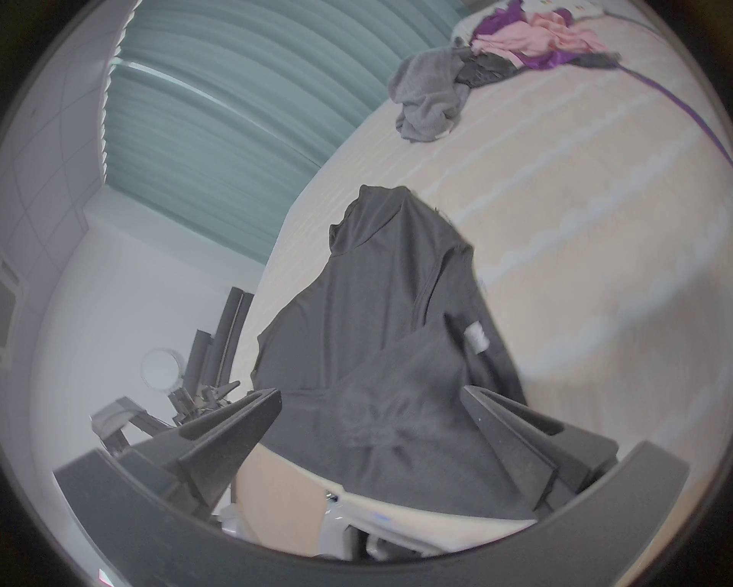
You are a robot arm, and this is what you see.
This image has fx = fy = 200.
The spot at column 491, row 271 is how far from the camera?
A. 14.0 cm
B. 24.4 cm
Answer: A
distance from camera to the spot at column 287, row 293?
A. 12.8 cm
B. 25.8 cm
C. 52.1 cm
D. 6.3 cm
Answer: C
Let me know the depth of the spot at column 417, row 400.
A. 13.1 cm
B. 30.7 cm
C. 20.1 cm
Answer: A
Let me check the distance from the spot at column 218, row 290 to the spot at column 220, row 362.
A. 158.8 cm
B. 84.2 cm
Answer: B
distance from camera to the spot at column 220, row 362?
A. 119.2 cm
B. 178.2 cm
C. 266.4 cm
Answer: B
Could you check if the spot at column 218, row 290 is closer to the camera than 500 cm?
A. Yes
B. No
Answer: A
